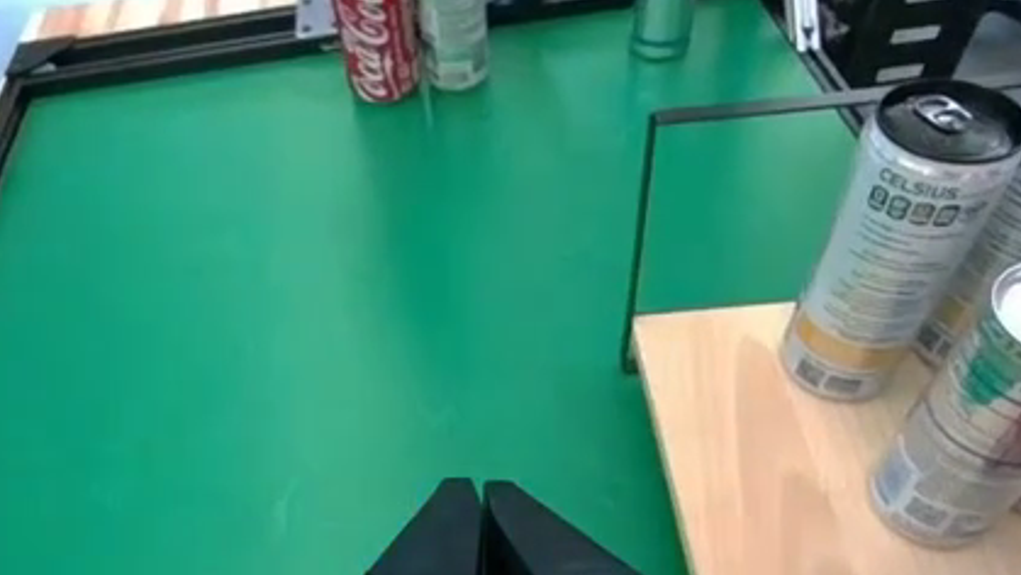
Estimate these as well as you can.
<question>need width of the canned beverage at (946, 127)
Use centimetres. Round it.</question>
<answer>5</answer>
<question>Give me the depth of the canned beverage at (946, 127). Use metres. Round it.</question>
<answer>0.30</answer>
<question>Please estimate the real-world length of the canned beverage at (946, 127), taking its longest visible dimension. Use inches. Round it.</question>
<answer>6</answer>
